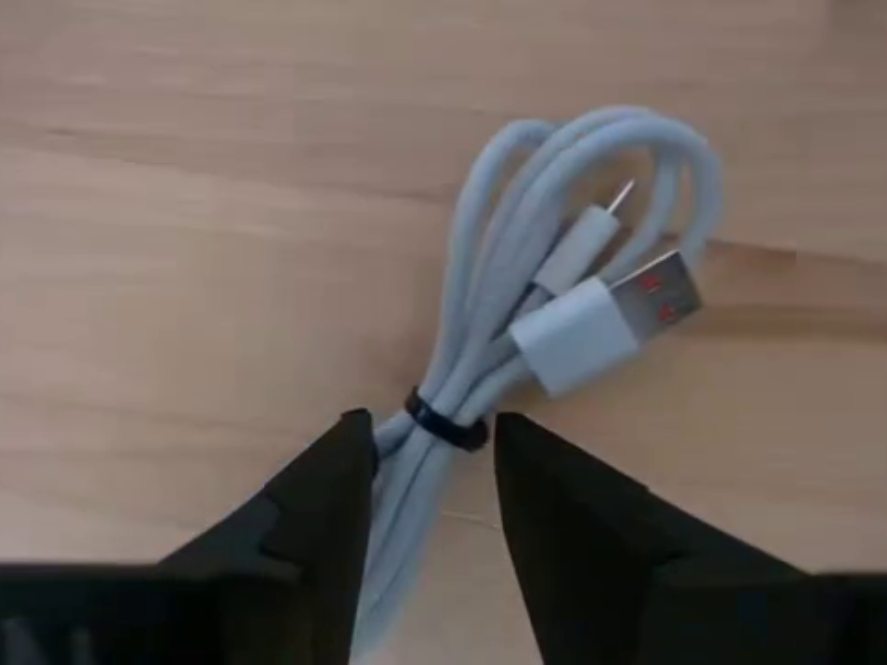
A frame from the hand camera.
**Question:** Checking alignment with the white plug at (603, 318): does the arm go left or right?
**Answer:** right

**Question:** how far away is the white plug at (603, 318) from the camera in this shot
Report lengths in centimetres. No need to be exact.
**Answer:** 9

